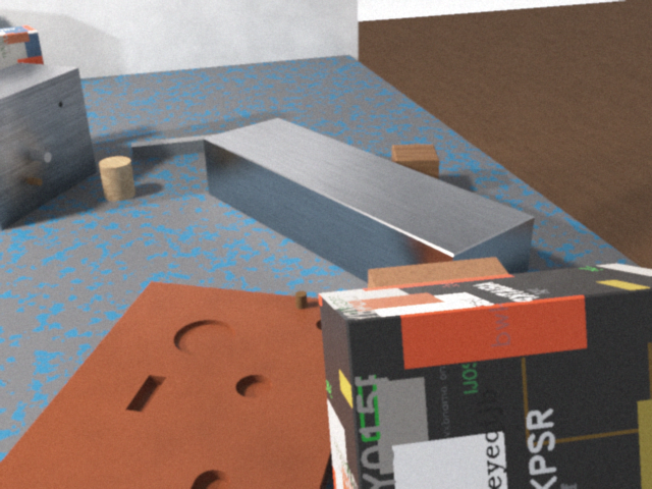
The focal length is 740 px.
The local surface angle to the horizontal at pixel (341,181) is 0°.
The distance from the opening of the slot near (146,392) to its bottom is 0.2 in.
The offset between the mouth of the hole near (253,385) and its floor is 0.2 in.
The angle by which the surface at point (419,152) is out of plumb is 90°.
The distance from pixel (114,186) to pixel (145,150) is 3.6 in.
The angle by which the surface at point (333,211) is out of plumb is 0°.
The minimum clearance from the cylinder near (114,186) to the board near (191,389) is 5.9 in.
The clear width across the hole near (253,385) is 0.7 in.
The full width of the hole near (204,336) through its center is 1.3 in.
